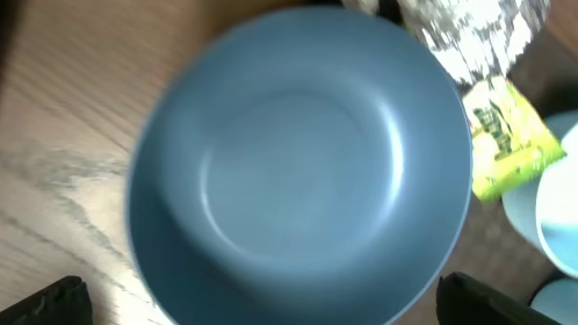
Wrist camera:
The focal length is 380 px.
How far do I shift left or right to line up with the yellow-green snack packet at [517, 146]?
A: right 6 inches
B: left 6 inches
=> A
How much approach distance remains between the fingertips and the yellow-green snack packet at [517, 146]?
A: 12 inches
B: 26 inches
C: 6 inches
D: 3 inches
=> C
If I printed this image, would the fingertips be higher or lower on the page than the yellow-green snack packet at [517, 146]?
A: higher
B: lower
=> B
